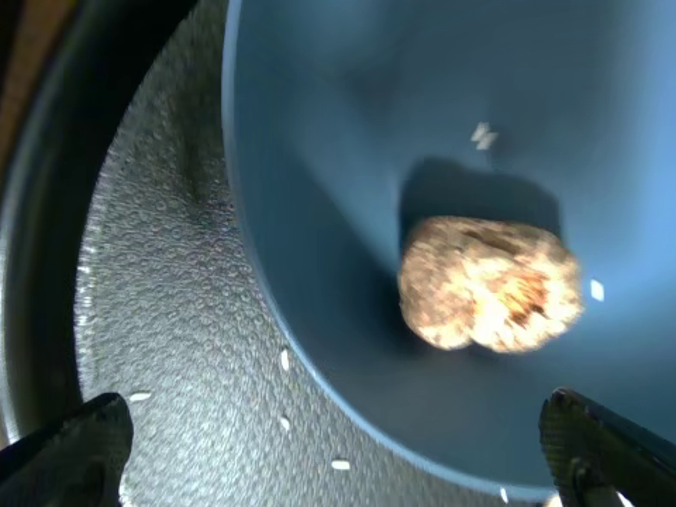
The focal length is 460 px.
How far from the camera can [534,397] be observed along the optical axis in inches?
5.94

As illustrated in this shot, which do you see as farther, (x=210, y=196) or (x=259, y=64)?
(x=210, y=196)

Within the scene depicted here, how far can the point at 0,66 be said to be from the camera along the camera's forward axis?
12.1 cm

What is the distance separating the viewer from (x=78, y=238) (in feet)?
0.441

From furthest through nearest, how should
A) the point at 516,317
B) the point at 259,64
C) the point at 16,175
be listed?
the point at 516,317
the point at 16,175
the point at 259,64

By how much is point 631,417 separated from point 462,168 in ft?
0.321

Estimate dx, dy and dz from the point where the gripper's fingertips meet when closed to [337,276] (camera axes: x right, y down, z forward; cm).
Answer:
(0.1, -2.7, 3.4)

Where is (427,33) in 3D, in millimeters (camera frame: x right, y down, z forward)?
(26, -64, 132)

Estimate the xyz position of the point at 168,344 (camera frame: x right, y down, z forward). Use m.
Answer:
(-0.056, 0.030, 0.149)

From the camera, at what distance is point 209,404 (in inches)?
6.20

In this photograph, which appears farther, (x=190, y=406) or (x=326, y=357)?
(x=190, y=406)

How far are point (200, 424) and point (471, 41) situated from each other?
0.500 ft

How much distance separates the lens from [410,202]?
14.6 centimetres

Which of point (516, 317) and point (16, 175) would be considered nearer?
point (16, 175)

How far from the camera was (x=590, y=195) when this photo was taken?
15.4cm

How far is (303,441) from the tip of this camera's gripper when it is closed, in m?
0.081

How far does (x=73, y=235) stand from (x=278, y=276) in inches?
2.82

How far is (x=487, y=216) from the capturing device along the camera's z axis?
0.498 ft

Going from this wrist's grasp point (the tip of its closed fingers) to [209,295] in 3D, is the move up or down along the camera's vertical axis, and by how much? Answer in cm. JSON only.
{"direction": "up", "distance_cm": 2.0}

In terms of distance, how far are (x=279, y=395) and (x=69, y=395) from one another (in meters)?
0.068

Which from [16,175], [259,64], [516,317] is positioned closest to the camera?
[259,64]

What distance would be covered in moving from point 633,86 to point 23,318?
0.199 m

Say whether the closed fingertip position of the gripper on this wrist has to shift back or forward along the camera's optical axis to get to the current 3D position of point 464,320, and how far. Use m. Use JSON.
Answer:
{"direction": "forward", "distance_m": 0.042}

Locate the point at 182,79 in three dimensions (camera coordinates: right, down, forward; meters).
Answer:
(-0.044, -0.049, 0.128)

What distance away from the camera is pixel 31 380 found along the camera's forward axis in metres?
0.137

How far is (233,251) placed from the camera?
144 millimetres

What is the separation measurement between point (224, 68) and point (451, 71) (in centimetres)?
7.8
